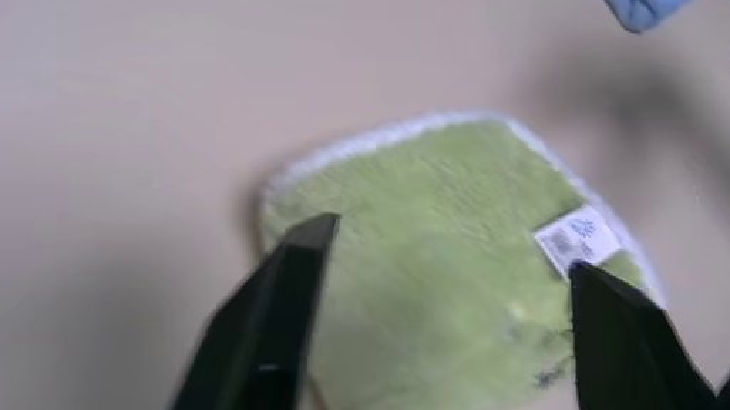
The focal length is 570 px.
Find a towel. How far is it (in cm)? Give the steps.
Location: (450, 276)
Edges: (359, 134), (526, 402)
Size in the image = √((526 − 359)² + (402 − 134)²) = 316 px
Actual size ≈ 14.0 cm
Depth = focal length × actual size / size in the image = 570 × 14.0 / 316 = 25.3 cm
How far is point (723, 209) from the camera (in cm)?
40.7
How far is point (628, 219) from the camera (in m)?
0.349
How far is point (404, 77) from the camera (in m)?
0.302
